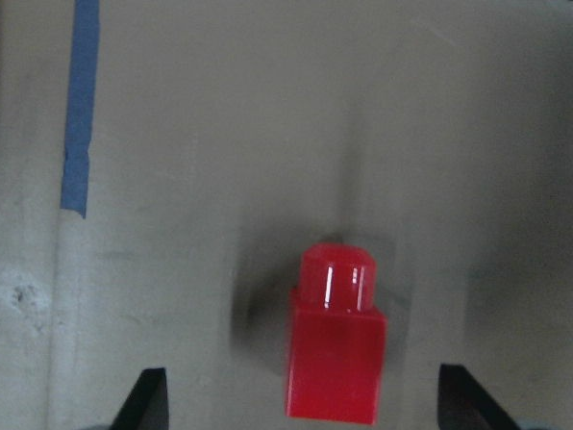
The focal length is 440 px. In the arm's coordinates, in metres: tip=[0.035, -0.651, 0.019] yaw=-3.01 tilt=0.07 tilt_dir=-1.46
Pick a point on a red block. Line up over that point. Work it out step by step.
Red block: at (338, 326)
Where the gripper would land: (301, 379)
Error right in the image ≈ 0.012 m
Error up in the image ≈ 0.023 m
Image right, in the arm's axes = (cos(yaw), sin(yaw)) = (cos(-3.01), sin(-3.01)) = (-0.991, -0.131)
Image up, in the arm's axes = (-sin(yaw), cos(yaw)) = (0.131, -0.991)
Move = error right × image right + error up × image up = 0.012 × (-0.991, -0.131) + 0.023 × (0.131, -0.991) = (-0.009, -0.024) m
Target = tip + move = (0.035, -0.651) + (-0.009, -0.024) = (0.026, -0.675) m
Distance to move = √((-0.009)² + (-0.024)²) = 0.026 m
Lined up to begin with (within 0.02 m)? 0.026 ≥ 0.02, so no
